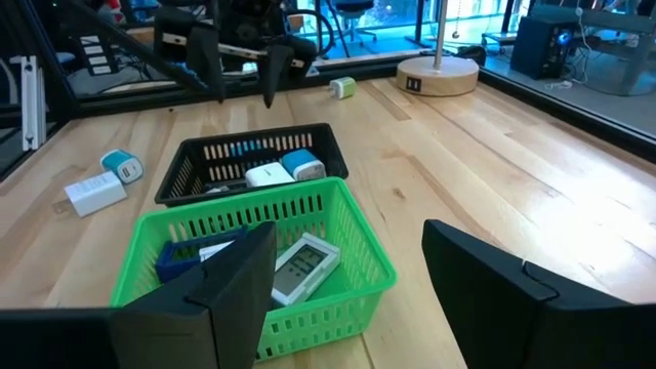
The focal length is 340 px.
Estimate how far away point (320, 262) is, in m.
0.25
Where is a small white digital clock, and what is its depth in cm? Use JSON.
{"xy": [309, 261], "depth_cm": 24.8}
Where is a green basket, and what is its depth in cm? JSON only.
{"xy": [311, 206], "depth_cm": 26.9}
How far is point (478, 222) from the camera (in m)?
0.29
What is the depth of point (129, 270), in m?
0.20
